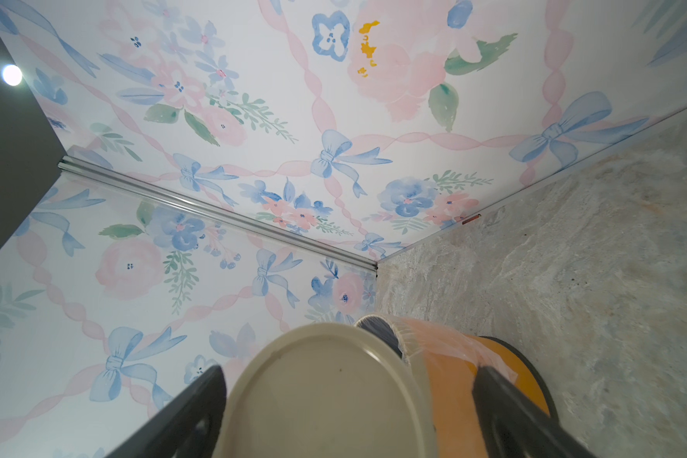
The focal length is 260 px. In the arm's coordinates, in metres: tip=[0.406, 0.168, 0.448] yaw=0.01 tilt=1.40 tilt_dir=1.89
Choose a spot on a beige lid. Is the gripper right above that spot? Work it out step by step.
Beige lid: at (326, 402)
Spot straight below the gripper: (361, 381)
Error right in the picture ≈ -0.011 m
Error up in the picture ≈ -0.005 m
Picture right, in the arm's axes = (cos(yaw), sin(yaw)) = (cos(0.01), sin(0.01)) = (1.000, 0.010)
Picture up, in the arm's axes = (-sin(yaw), cos(yaw)) = (-0.010, 1.000)
Move = error right × picture right + error up × picture up = -0.011 × (1.000, 0.010) + (-0.005) × (-0.010, 1.000) = (-0.011, -0.005) m
Goal = tip + move = (0.406, 0.168) + (-0.011, -0.005) = (0.395, 0.163) m
Length of the move = √((-0.011)² + (-0.005)²) = 0.012 m
Lined up (within 0.02 m)? 0.012 < 0.02, so yes
